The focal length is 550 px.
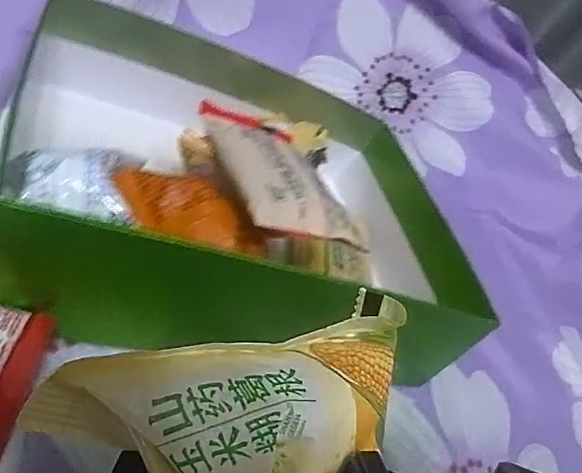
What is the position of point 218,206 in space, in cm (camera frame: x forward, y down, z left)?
(24.8, -1.4, 3.3)

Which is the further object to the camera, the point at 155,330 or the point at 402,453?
the point at 402,453

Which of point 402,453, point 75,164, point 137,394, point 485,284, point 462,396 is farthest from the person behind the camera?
point 485,284

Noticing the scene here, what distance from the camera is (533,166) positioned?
0.652 m

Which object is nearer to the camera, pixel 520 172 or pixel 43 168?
pixel 43 168

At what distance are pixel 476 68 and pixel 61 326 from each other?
58.8 centimetres

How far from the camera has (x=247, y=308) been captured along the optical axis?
0.223m

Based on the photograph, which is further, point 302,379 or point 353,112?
point 353,112

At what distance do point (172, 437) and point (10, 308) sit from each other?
4.92 inches

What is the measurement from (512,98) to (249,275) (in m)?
0.567

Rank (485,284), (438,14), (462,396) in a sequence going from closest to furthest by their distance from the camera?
(462,396)
(485,284)
(438,14)

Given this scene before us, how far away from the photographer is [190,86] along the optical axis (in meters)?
0.355

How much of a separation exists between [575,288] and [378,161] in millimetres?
448

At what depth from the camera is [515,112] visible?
649 mm

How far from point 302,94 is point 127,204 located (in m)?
0.199

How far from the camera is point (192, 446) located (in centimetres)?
9.4

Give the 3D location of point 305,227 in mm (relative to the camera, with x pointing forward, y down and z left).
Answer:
(251, -4, -7)

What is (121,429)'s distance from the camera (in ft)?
0.321

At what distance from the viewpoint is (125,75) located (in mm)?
336

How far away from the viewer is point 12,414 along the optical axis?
0.549 ft

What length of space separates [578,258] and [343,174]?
1.527ft

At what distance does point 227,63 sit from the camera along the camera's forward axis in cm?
35.0

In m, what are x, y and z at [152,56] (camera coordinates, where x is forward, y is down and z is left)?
(0.331, -0.118, 0.086)
